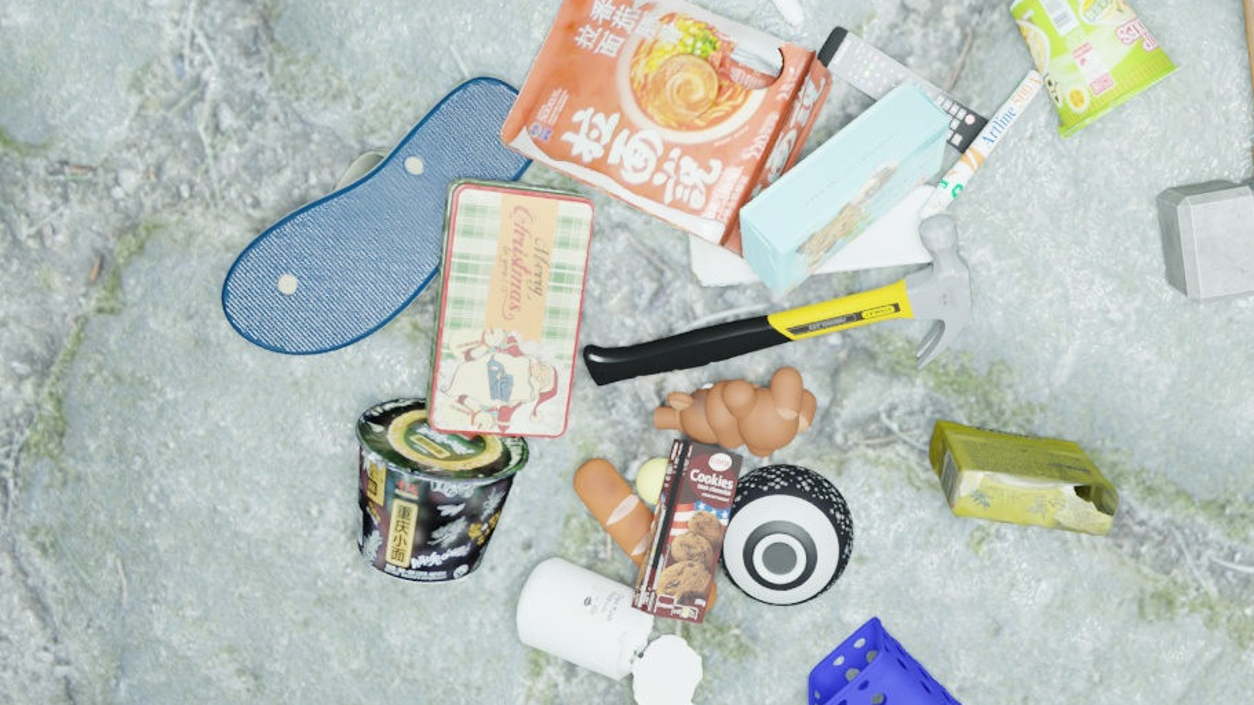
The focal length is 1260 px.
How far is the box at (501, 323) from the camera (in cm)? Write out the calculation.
Edge pixels: (519, 185), (495, 434)
Physical span ≈ 20.1 cm
Span in pixels = √((519 − 495)² + (434 − 185)²) = 250 px
Depth = focal length × physical span ÷ span in pixels = 1260 × 20.1 ÷ 250 = 101.3 cm
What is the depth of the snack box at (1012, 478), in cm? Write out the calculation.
Edge pixels: (930, 466), (1118, 497)
Physical span ≈ 14.6 cm
Span in pixels = √((1118 − 930)² + (497 − 466)²) = 191 px
Depth = focal length × physical span ÷ span in pixels = 1260 × 14.6 ÷ 191 = 96.3 cm
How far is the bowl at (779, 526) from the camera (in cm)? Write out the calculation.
Edge pixels: (787, 464), (787, 605)
Physical span ≈ 11.8 cm
Span in pixels = 605 − 464 = 141 px
Depth = focal length × physical span ÷ span in pixels = 1260 × 11.8 ÷ 141 = 105.4 cm
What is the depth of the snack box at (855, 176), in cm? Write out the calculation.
Edge pixels: (747, 265), (943, 112)
Physical span ≈ 18.8 cm
Span in pixels = √((943 − 747)² + (265 − 112)²) = 249 px
Depth = focal length × physical span ÷ span in pixels = 1260 × 18.8 ÷ 249 = 95.1 cm
